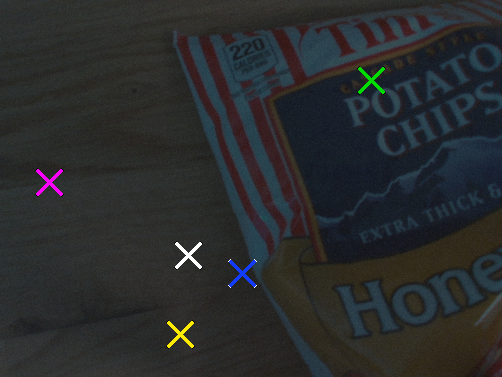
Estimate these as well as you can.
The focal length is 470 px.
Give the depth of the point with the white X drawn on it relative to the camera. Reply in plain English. Relative to the camera, the point with the white X drawn on it sits at a depth of 7.1 inches.
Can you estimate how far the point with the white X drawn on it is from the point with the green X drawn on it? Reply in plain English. The 3D distance between the point with the green X drawn on it and the point with the white X drawn on it comes to 3.6 inches.
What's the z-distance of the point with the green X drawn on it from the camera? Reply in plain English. The point with the green X drawn on it has a depth from the camera of 6.0 inches.
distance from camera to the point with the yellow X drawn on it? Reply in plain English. The point with the yellow X drawn on it sits 6.9 inches from the camera.
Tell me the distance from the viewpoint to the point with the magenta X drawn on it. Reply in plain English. The scene depth at the point with the magenta X drawn on it is 6.9 inches.
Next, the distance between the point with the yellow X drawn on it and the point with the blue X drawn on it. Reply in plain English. Going straight from the point with the yellow X drawn on it to the point with the blue X drawn on it covers 1.3 inches.
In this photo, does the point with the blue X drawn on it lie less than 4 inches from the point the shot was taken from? No
